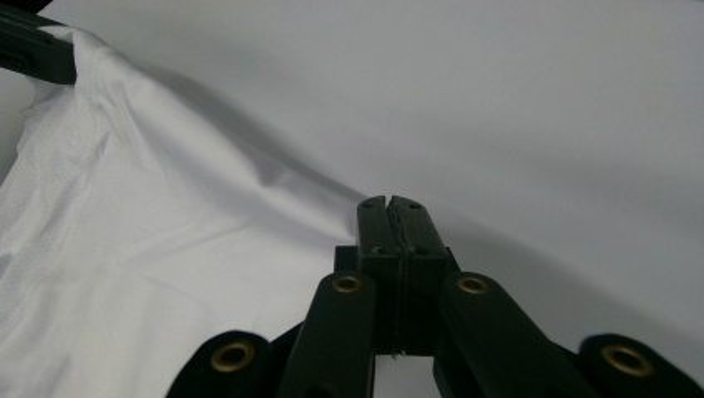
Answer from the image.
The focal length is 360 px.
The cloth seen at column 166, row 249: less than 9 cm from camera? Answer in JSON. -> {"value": false}
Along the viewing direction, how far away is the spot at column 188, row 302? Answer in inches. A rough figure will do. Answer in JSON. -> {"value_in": 6}
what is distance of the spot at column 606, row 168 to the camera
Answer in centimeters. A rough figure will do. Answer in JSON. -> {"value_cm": 13}
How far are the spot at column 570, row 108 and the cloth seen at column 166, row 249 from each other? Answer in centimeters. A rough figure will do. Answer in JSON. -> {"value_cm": 19}
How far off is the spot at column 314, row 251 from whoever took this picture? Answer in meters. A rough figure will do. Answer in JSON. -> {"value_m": 0.13}
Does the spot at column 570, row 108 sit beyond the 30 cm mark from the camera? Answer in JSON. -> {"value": false}
